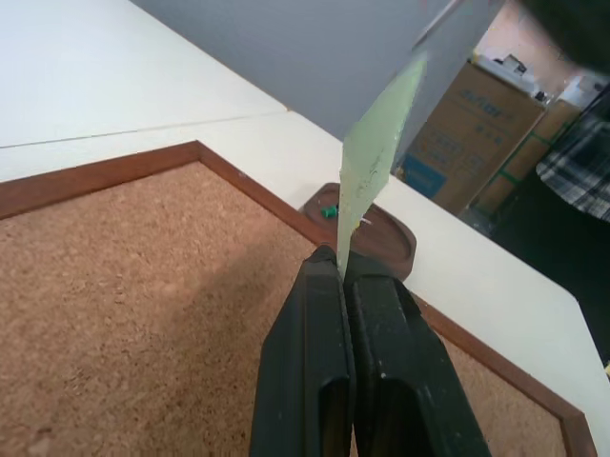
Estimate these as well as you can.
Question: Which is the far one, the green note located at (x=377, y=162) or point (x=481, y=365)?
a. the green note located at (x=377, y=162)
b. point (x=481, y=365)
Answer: b

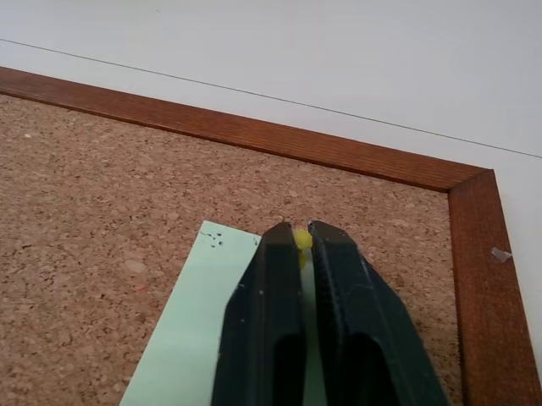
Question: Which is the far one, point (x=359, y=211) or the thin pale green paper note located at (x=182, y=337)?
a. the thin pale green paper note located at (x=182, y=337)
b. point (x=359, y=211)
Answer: b

